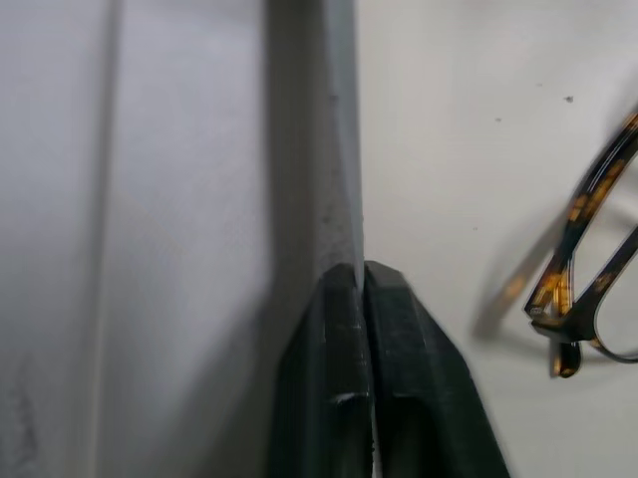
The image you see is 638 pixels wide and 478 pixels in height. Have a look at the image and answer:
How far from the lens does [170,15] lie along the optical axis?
0.113 meters

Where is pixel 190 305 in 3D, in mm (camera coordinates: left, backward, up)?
(30, -94, -15)

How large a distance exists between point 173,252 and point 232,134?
3.5cm

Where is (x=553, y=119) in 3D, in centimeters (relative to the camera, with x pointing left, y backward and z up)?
(-7.4, -12.4, 3.8)

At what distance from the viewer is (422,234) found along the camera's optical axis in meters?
0.115

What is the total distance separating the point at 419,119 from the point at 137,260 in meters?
0.089

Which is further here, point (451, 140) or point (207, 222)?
point (451, 140)

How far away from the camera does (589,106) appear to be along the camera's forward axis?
0.409ft

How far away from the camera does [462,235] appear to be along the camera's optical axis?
0.117 metres

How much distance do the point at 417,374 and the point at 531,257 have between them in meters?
0.075

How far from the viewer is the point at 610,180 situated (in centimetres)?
11.8

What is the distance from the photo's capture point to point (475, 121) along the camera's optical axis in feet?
0.403

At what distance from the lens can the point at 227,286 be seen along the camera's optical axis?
0.096 m

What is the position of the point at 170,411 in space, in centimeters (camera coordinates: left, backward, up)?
(3.3, -8.7, -3.8)

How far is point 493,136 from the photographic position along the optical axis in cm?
12.3

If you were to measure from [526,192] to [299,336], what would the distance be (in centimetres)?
8.9

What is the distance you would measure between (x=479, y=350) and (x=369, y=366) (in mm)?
66

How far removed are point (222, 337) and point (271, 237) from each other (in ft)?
0.088

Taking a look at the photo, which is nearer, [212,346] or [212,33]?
[212,346]

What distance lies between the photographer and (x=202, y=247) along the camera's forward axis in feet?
0.323
